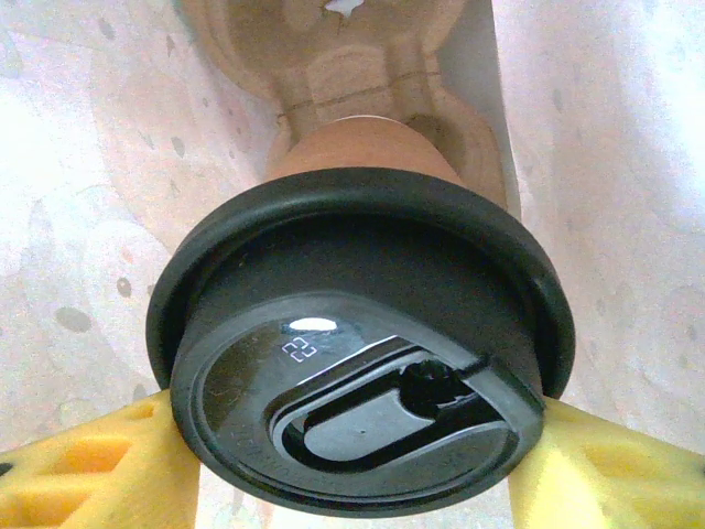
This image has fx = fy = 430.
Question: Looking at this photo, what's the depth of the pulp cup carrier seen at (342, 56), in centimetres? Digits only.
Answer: 17.8

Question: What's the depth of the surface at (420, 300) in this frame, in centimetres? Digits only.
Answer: 6.4

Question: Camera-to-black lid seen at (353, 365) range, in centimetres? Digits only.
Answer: 6.9

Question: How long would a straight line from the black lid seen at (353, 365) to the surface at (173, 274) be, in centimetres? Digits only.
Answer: 3.5

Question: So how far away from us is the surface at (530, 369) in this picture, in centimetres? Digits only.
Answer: 7.2

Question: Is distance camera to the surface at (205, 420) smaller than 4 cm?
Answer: no

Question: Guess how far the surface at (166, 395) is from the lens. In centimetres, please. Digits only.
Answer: 8.8

